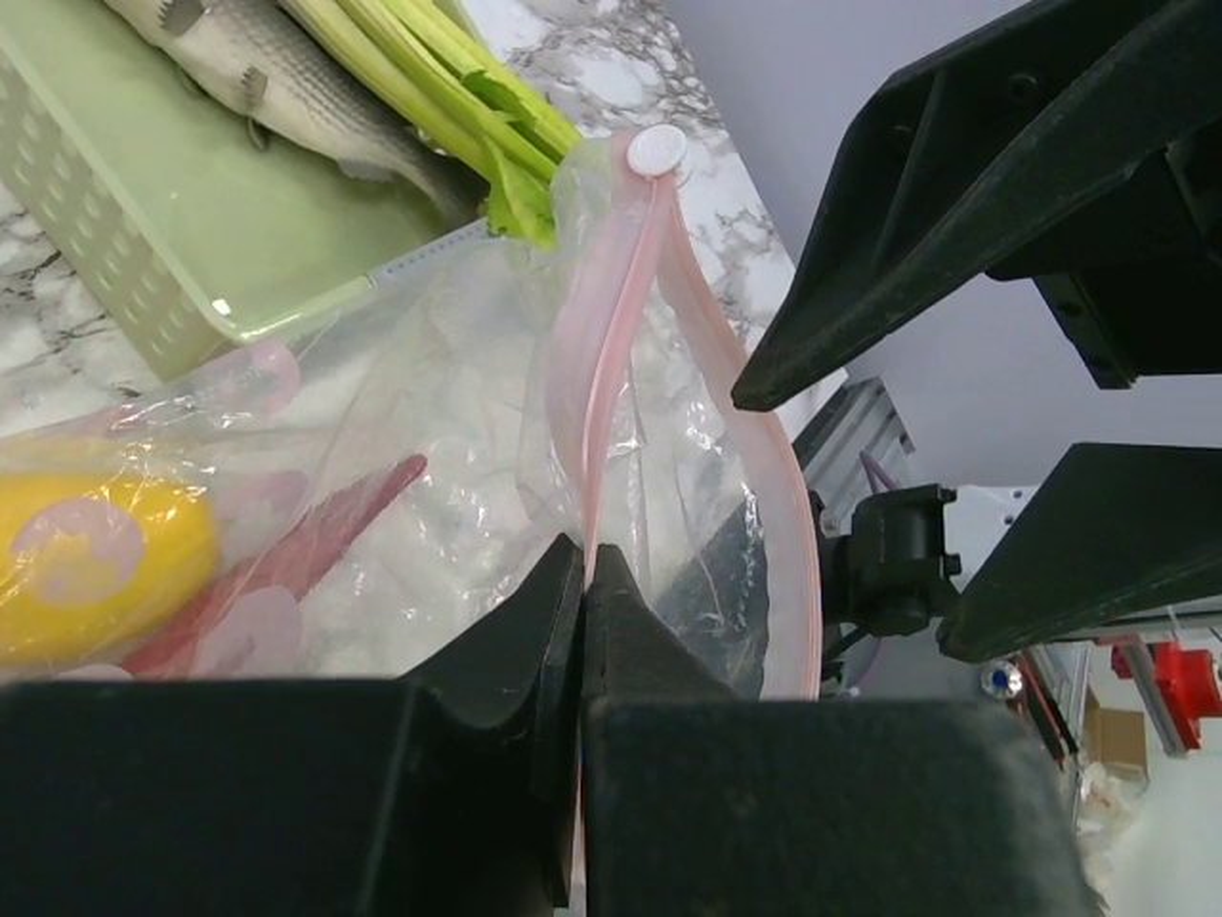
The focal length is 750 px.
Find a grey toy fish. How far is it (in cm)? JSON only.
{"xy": [239, 48], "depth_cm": 32.6}
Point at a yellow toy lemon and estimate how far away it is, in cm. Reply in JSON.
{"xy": [104, 553], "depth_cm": 24.1}
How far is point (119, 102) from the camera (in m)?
0.32
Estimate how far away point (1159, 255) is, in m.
0.16
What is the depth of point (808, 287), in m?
0.16
